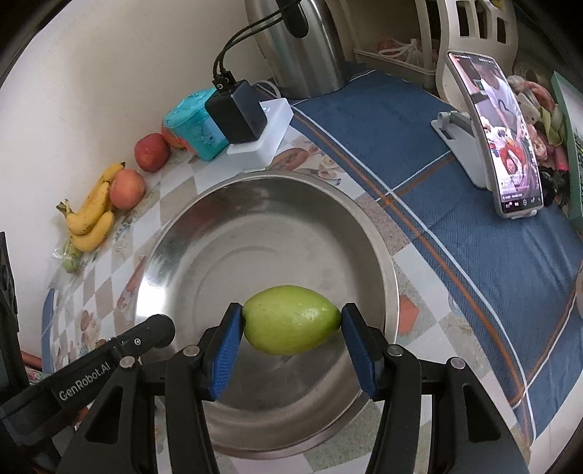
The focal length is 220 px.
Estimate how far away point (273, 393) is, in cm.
14.4
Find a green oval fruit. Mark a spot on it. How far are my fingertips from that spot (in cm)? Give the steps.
Where the fingertips would meet: pixel (292, 312), depth: about 12.9 cm
Green oval fruit: pixel (292, 320), depth: about 10.8 cm
Forward = object depth - fingertip depth = 10.8 - 12.9 = -2.1 cm
Right of the fingertips: about 0.0 cm
Down from the fingertips: about -0.2 cm
Total distance = sqrt(forward^2 + right^2 + down^2) = sqrt((-2.1)^2 + 0.0^2 + (-0.2)^2) = 2.1 cm
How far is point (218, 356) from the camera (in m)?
0.075
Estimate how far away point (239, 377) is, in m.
0.157
